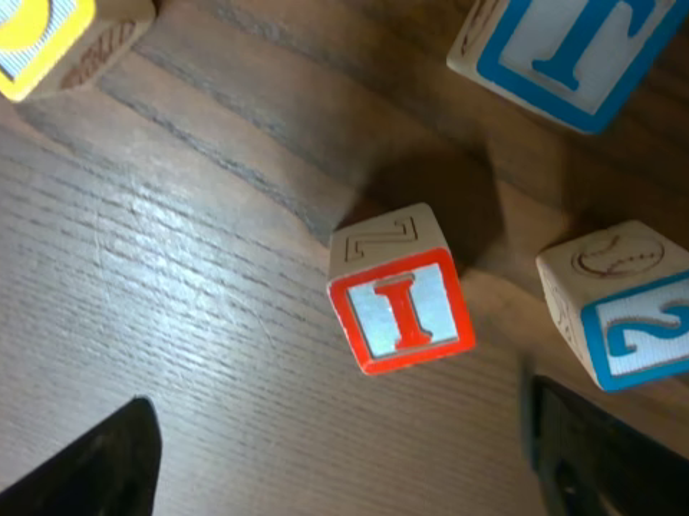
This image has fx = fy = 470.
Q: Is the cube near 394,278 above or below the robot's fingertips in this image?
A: above
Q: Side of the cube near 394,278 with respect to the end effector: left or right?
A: right
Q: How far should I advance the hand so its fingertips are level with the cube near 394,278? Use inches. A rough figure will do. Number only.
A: 1
